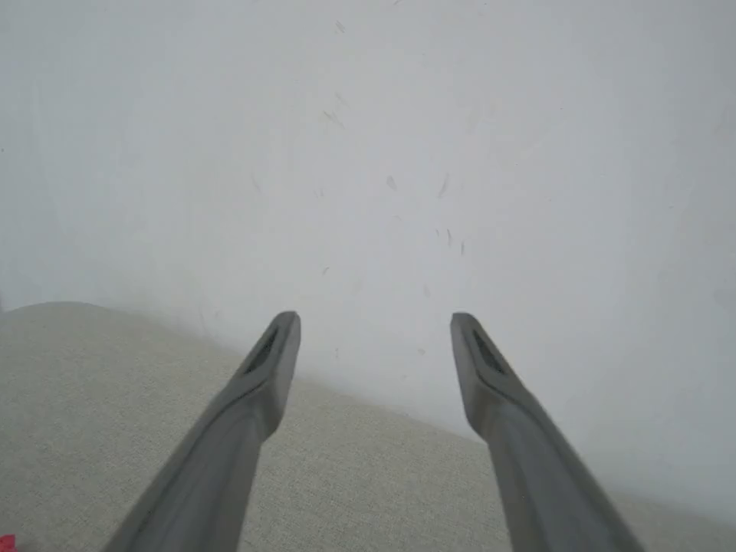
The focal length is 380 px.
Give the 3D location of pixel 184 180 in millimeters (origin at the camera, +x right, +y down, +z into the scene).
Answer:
(-275, -143, 568)

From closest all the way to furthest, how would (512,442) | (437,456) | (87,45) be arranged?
(512,442) → (437,456) → (87,45)

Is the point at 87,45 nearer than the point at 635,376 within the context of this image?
No

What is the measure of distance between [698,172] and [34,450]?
0.654 metres

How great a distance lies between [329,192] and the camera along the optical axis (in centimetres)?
48.6

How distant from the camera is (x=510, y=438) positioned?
6.7cm

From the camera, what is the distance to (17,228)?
767mm

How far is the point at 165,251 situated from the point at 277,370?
0.642 metres

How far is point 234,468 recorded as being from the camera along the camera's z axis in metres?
0.065

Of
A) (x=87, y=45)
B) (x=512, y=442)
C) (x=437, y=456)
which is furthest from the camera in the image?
(x=87, y=45)

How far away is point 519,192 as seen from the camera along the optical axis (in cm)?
40.4

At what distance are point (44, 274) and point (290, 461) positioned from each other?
772mm

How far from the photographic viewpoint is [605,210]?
38.0cm

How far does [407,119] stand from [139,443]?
41.7 centimetres

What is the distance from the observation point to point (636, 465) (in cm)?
45.3

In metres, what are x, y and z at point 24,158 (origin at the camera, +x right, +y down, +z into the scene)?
(-0.634, -0.218, 0.686)

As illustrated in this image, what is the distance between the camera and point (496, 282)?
44.7 cm

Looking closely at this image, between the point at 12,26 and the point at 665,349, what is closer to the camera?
the point at 665,349

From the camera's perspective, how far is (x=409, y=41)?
396mm

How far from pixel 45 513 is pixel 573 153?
0.546m

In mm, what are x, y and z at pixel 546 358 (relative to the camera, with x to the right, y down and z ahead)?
(218, 101, 454)

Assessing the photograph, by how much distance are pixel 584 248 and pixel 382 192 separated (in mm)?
237

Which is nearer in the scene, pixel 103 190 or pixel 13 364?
pixel 13 364
